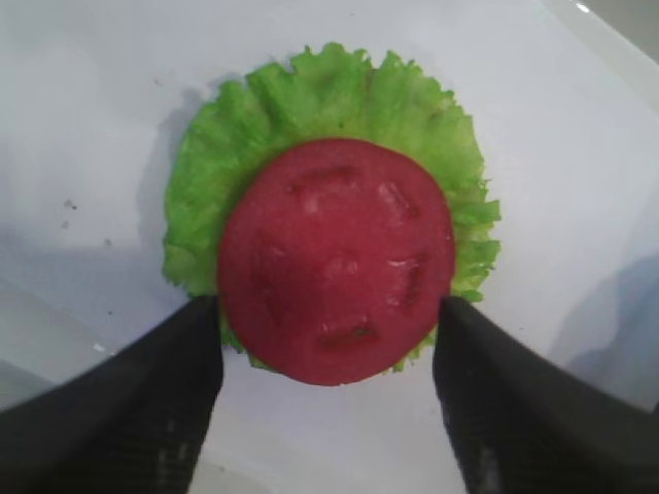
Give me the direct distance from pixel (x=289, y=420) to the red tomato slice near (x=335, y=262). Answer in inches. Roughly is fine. 3 in
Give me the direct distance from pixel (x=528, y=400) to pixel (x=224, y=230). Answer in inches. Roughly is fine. 4 in
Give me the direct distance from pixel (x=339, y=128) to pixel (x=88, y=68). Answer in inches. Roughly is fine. 3 in
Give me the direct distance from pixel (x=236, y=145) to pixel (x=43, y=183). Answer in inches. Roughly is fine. 3 in
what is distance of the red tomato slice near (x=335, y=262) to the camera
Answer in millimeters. The camera is 158 mm from the red tomato slice near (x=335, y=262).
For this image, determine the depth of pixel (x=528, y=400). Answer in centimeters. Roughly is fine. About 7 cm.
